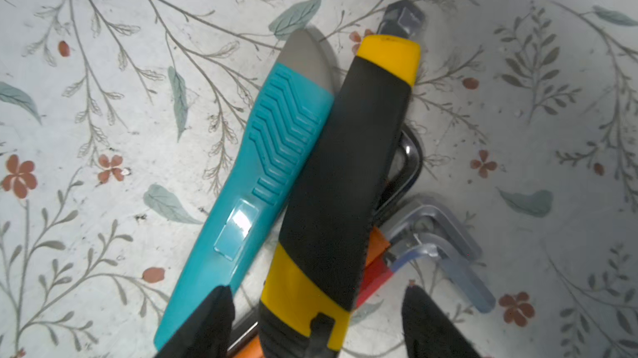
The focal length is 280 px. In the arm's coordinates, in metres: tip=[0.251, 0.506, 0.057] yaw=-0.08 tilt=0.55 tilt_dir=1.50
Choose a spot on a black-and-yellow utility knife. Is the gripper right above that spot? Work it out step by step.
Black-and-yellow utility knife: at (312, 283)
Where the gripper would land: (316, 282)
Offset right in the picture: about -0.001 m
Offset up in the picture: about 0.000 m
Picture right, in the arm's axes = (cos(yaw), sin(yaw)) = (cos(-0.08), sin(-0.08)) = (0.997, -0.080)
Picture up, in the arm's axes = (-sin(yaw), cos(yaw)) = (0.080, 0.997)
Move = offset right * picture right + offset up * picture up = -0.001 * (0.997, -0.080) + 0.000 * (0.080, 0.997) = (-0.001, 0.000) m
Goal = tip + move = (0.251, 0.506) + (-0.001, 0.000) = (0.250, 0.506) m
Distance to move = sqrt((-0.001)^2 + 0.000^2) = 0.001 m
Lined up (within 0.02 m)? 0.001 < 0.02, so yes
